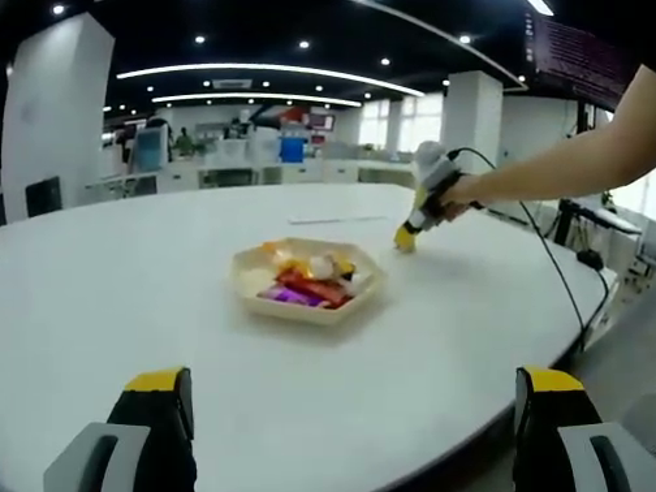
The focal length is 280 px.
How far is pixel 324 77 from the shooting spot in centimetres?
494.8

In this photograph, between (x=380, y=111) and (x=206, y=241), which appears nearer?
(x=206, y=241)

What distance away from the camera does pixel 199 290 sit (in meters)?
0.344

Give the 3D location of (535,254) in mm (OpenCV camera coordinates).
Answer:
(519, 19, 548)

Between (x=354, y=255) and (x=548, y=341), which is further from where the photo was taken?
(x=354, y=255)

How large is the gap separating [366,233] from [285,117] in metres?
5.454

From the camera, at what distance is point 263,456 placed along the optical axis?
0.145 metres

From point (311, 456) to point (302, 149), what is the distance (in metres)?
2.640

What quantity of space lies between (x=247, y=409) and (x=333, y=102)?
5979mm

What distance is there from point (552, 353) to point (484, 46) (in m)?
4.046

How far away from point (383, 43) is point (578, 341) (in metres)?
4.422

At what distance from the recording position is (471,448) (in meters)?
0.155

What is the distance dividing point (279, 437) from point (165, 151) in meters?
2.406

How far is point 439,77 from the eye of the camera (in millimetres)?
4126

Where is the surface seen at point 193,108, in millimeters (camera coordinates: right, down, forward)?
(-3135, -3110, 5175)

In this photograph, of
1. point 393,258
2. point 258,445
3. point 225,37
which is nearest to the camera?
point 258,445

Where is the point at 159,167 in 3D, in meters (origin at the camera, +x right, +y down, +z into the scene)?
(-1.446, -0.666, 1.955)

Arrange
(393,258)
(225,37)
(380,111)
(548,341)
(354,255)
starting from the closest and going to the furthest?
1. (548,341)
2. (354,255)
3. (393,258)
4. (225,37)
5. (380,111)

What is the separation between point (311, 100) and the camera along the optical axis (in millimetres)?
5238

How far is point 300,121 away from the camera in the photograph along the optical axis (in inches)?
208.91

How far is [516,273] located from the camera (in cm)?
43.8

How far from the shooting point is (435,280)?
1.345 feet

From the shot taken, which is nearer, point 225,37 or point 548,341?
point 548,341
